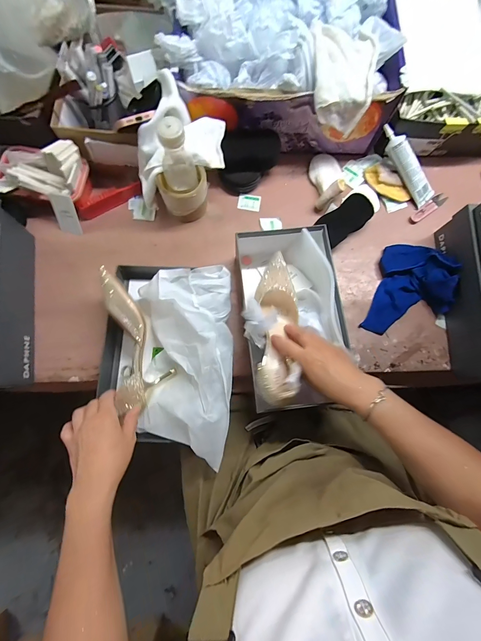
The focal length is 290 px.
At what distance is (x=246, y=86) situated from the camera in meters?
0.493

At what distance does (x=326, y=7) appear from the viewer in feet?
1.633

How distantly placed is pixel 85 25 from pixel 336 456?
2.833ft

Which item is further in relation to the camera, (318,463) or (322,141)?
(322,141)

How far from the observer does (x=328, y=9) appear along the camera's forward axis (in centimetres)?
49.9

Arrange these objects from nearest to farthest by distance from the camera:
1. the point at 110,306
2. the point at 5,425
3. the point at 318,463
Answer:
the point at 318,463 < the point at 110,306 < the point at 5,425

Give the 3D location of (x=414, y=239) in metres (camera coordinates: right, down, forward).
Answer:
(0.356, -0.166, 0.595)

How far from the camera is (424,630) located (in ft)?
0.590

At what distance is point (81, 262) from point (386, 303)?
592 millimetres

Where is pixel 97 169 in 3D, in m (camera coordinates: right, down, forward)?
(-0.290, -0.305, 0.586)

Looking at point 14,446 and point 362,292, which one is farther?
point 14,446

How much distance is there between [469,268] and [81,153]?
72.3 cm

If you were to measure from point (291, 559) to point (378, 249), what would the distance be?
1.780 feet

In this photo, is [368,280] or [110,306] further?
[368,280]

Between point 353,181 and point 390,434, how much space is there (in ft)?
1.646

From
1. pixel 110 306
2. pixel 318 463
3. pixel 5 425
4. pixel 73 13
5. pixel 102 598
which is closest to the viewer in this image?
pixel 102 598

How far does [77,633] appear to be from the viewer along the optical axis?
0.905ft

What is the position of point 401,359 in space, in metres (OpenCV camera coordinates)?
(0.296, 0.071, 0.534)

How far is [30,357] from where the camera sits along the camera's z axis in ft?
1.687

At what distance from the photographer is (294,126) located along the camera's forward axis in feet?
1.809

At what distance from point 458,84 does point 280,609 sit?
90.1 centimetres

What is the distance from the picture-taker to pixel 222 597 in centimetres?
22.8

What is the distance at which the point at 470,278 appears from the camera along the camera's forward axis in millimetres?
491
